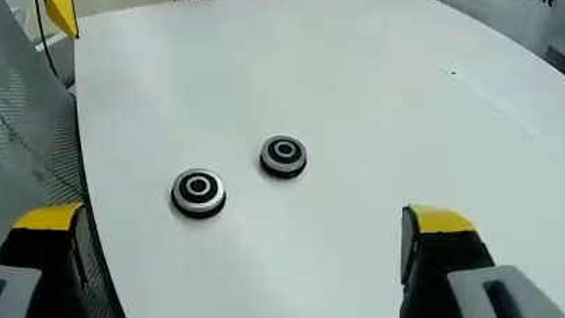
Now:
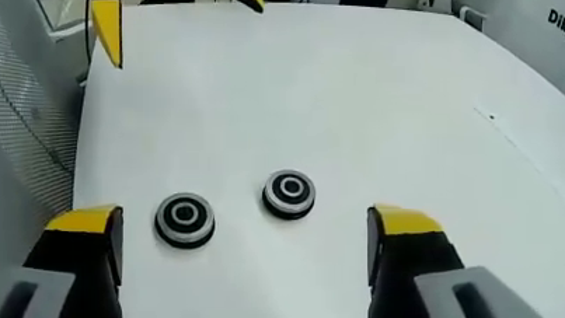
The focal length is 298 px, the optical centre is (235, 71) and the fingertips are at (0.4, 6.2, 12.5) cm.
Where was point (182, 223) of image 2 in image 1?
[198, 194]
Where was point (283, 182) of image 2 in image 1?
[277, 146]
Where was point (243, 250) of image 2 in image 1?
[250, 211]
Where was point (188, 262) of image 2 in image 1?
[206, 230]
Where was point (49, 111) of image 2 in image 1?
[46, 121]
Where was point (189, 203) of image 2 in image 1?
[201, 177]
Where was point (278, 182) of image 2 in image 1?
[272, 147]
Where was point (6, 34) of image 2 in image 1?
out of view
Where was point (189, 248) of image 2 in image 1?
[206, 216]
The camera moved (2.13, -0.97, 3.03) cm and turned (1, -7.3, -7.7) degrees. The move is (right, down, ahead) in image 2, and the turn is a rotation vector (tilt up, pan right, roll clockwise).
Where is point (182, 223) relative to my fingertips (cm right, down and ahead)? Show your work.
In image 1: (198, 194)
Lens distortion: significant, but it mostly cancels in the depth
Corrected for the turn = (198, 194) rotated by (-1, 7.3, 7.7) degrees = (220, 195)
Disparity in x = 220 − 182 = 38 px
Pixels from centre = 220 − 235 = -15 px
Depth = (focal length × move right − pixels from centre × move ahead) ÷ disparity = (298 × 2.13 − (-15) × 3.03) ÷ 38 = (634.74 − (-45.45)) ÷ 38 = 680.19 ÷ 38 = 17.9 cm
Right of the camera ≈ -3.5 cm
Down from the camera ≈ 10.1 cm
From the fingertips = (right, down, depth) − fingertips = (-3.5, 10.1, 17.9) − (0.4, 6.2, 12.5) = (-3.9, 3.9, 5.4) cm
Between the fingers? no
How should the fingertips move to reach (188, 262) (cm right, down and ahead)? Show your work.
In image 1: (206, 230)
Lens distortion: too large to triangulate
Depth by eye ≈ 17.7 cm
Right of the camera ≈ -3.3 cm
Down from the camera ≈ 13.4 cm
From the fingertips = (right, down, depth) − fingertips = (-3.3, 13.4, 17.7) − (0.4, 6.2, 12.5) = (-3.7, 7.2, 5.2) cm
Between the fingers? no
